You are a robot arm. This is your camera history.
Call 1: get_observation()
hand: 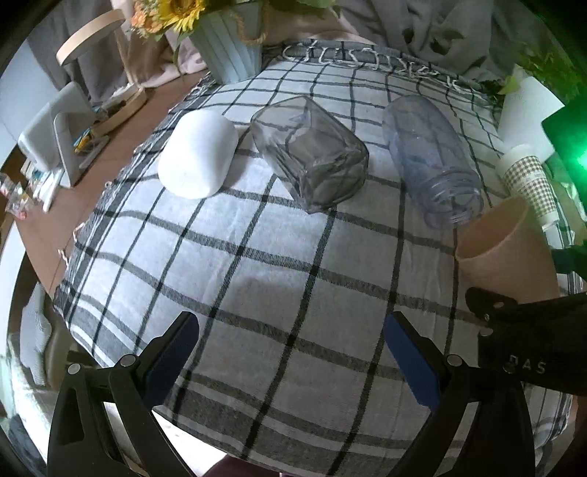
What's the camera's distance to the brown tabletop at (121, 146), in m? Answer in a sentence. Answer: Measured from the camera, the brown tabletop at (121, 146) is 0.30 m away.
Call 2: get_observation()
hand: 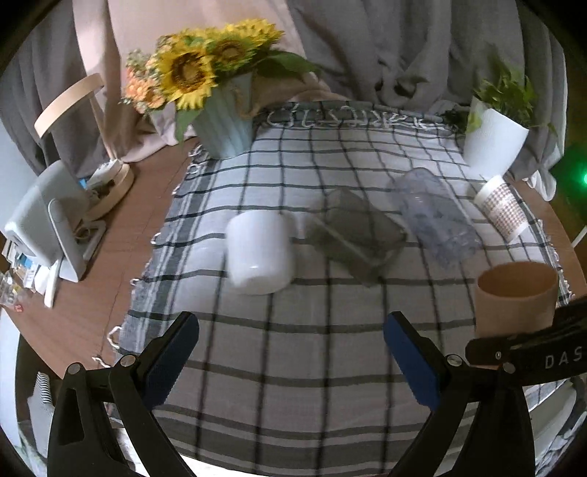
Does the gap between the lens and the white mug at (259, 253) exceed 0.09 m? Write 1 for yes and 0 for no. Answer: 1
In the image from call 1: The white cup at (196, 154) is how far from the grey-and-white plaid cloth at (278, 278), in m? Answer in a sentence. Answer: Taking depth into account, the grey-and-white plaid cloth at (278, 278) and the white cup at (196, 154) are 0.12 m apart.
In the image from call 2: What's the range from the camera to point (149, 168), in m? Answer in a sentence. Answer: In camera coordinates, point (149, 168) has a depth of 0.45 m.
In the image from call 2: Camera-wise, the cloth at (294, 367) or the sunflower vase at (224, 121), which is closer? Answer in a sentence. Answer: In the comparison between the cloth at (294, 367) and the sunflower vase at (224, 121), the closer to the camera is the cloth.
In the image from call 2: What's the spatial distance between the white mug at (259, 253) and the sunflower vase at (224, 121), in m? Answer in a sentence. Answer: In the real scene, the white mug at (259, 253) and the sunflower vase at (224, 121) are separated by 0.27 m, point to point.
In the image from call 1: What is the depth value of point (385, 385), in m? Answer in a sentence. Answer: By my estimate, point (385, 385) is 0.12 m from the camera.
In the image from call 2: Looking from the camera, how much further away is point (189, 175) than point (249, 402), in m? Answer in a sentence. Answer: Measured from the camera, point (189, 175) sits behind point (249, 402) by 0.22 m.
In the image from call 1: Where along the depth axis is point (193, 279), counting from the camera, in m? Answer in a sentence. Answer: Relative to the camera, point (193, 279) sits at a depth of 0.17 m.
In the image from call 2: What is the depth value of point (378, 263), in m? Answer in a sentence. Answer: Seen from the camera, point (378, 263) lies at a depth of 0.19 m.
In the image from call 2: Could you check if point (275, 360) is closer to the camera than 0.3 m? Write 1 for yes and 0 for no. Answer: 1
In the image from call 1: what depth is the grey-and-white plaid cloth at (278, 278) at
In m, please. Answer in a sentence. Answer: The distance from the camera to the grey-and-white plaid cloth at (278, 278) is 0.16 m.
